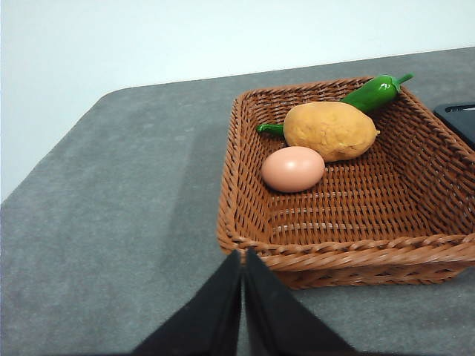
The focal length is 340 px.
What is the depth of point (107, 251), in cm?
30.4
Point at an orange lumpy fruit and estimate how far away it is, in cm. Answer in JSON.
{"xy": [329, 130], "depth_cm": 32.6}
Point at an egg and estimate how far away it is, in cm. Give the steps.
Position in the image: (292, 169)
Edges: (260, 169), (324, 169)
Span in pixels = 324 - 260 = 64 px
Physical span ≈ 6.0 cm
Depth = focal length * physical span / span in pixels = 340 * 6.0 / 64 = 31.9 cm
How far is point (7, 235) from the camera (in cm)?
33.9
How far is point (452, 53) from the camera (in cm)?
67.3
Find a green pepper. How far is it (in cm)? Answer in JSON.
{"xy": [374, 94], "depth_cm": 36.7}
